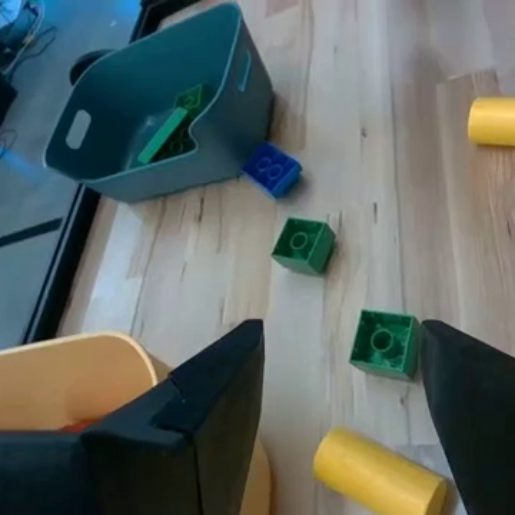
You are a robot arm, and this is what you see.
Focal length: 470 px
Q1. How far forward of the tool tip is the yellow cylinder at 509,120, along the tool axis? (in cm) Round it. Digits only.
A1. 20

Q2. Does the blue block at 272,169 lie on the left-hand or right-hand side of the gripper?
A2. left

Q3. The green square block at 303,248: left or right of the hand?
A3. left

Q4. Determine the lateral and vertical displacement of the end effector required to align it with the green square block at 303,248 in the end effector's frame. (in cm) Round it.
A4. left: 1 / down: 4

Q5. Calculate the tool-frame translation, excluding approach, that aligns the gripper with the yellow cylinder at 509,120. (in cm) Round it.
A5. right: 12 / up: 4

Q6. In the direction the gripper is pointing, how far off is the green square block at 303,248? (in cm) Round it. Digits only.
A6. 20

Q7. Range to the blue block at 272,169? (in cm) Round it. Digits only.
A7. 37

